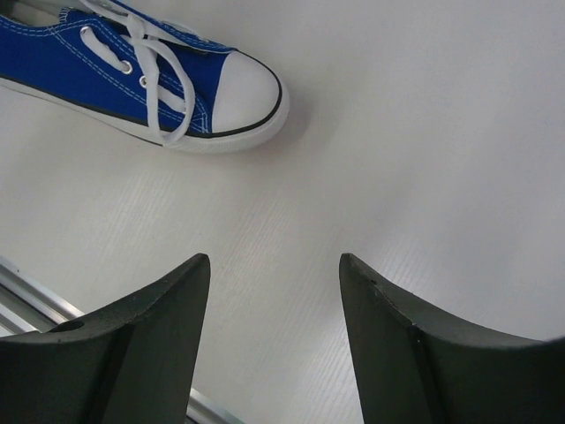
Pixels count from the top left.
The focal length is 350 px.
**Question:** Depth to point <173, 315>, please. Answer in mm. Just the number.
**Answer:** 97

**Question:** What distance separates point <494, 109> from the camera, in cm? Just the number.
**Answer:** 29.6

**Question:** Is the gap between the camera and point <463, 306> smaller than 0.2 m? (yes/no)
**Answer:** No

